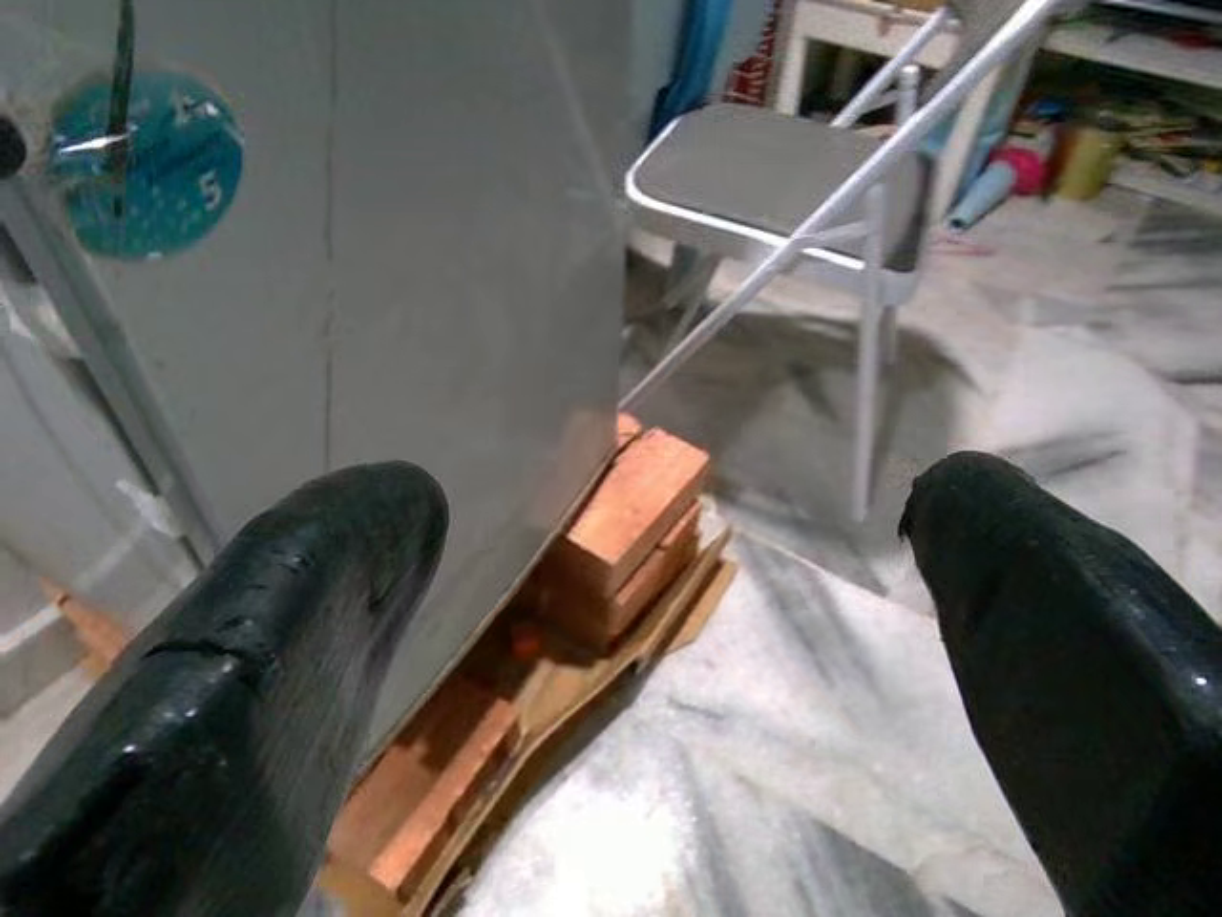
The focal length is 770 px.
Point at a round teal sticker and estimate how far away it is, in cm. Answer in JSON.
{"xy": [146, 140], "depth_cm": 28.3}
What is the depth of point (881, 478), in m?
1.134
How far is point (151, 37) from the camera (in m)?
0.272
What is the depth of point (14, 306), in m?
0.311
